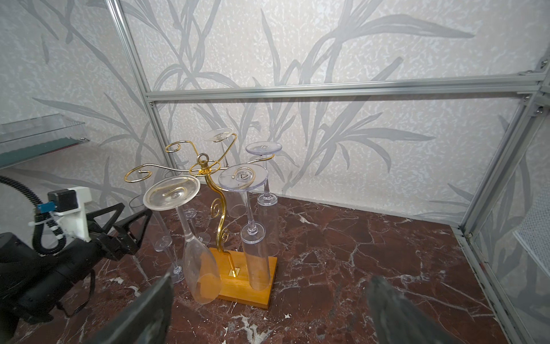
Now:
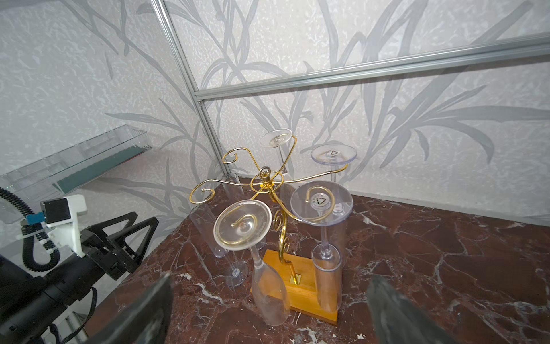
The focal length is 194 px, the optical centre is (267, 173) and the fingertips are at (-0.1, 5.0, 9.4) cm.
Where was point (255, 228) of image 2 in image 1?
[184, 195]
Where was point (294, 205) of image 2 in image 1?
[223, 181]
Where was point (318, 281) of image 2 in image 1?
[247, 260]
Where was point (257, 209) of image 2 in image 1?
[189, 182]
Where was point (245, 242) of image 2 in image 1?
[172, 205]
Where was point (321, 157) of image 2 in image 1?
[254, 150]
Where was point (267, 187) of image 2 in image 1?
[205, 172]
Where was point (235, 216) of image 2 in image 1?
[168, 188]
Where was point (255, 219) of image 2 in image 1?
[186, 190]
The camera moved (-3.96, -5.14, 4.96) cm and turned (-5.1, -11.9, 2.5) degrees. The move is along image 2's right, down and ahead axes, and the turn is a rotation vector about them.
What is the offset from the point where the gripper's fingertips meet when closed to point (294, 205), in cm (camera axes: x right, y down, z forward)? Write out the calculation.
Match in image 1: (223, 181)
Lens distortion: small
Corrected for the turn = (223, 181) rotated by (5.1, 11.9, -2.5) degrees = (264, 165)
Parallax in y = 165 - 205 = -40 px
Pixels from centre = 165 - 173 = -8 px
Depth = (focal length × move down - pixels from centre × move ahead) / parallax = (194 × (-5.14) - (-8) × 4.96) / (-40) = (-997.16 - (-39.68)) / (-40) = -957.48 / (-40) = 23.9 cm
Right of the camera = (x - centre x) × depth / focal length = (294 - 267) × 23.9 / 194 = 3.3 cm
Down from the camera = (y - centre y) × depth / focal length = (205 - 173) × 23.9 / 194 = 3.9 cm
Offset = (right, down, depth) - fingertips = (3.3, 3.9, 23.9) - (-0.1, 5.0, 9.4) = (3.4, -1.1, 14.5) cm
Between the fingers? no
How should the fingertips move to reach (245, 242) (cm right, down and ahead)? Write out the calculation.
Match in image 1: (172, 205)
Lens distortion: small
Corrected for the turn = (172, 205) rotated by (5.1, 11.9, -2.5) degrees = (220, 189)
Parallax in y = 189 - 242 = -53 px
Pixels from centre = 189 - 173 = 16 px
Depth = (focal length × move down - pixels from centre × move ahead) / parallax = (194 × (-5.14) - 16 × 4.96) / (-53) = (-997.16 - 79.36) / (-53) = -1076.52 / (-53) = 20.3 cm
Right of the camera ≈ -2.3 cm
Down from the camera ≈ 6.9 cm
Offset = (right, down, depth) - fingertips = (-2.3, 6.9, 20.3) - (-0.1, 5.0, 9.4) = (-2.2, 1.9, 10.9) cm
Between the fingers? no
